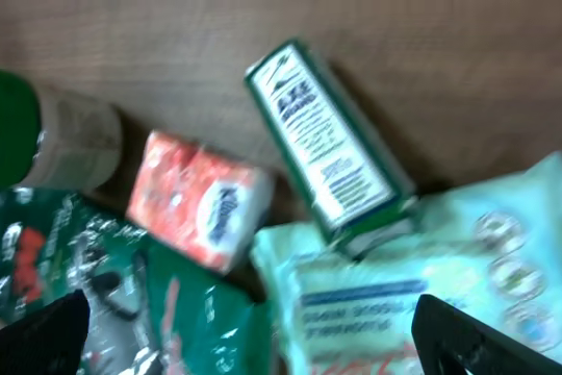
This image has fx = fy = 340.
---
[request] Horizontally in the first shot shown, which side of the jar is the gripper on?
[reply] right
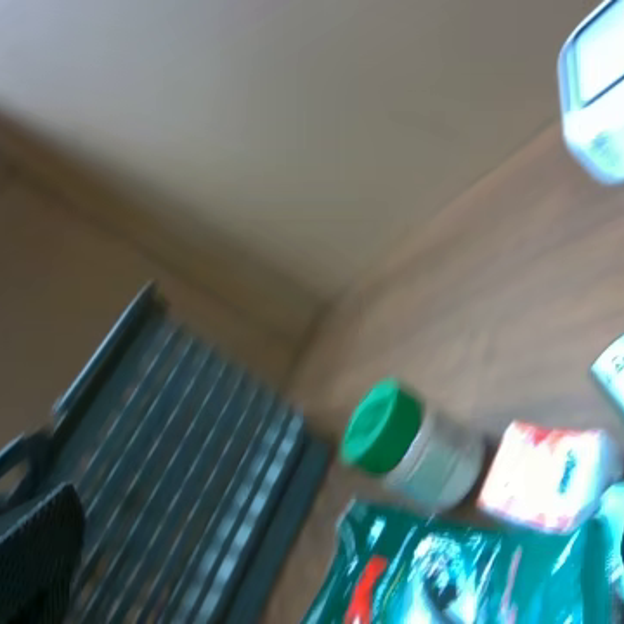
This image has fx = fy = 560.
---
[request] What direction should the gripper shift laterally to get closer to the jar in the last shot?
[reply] right
